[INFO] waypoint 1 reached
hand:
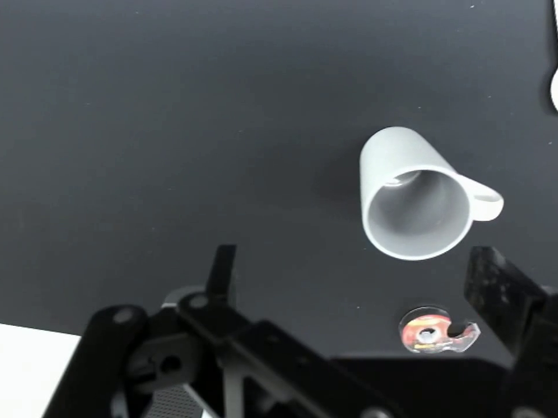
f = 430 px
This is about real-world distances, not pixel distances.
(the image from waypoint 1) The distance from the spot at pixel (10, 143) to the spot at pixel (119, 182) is 5.1 in.
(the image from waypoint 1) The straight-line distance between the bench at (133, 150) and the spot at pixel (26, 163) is 5.4 in.
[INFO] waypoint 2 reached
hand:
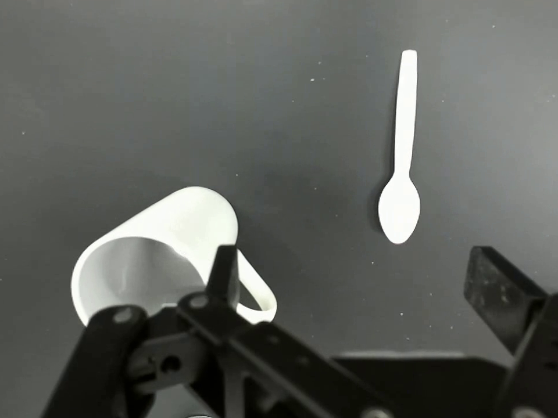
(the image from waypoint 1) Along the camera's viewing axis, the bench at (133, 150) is 18.8 in out.
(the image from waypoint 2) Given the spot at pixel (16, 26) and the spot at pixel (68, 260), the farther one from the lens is the spot at pixel (68, 260).
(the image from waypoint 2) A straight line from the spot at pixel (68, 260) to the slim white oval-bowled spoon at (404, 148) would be 12.3 in long.
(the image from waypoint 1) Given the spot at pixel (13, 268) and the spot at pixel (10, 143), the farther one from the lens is the spot at pixel (13, 268).
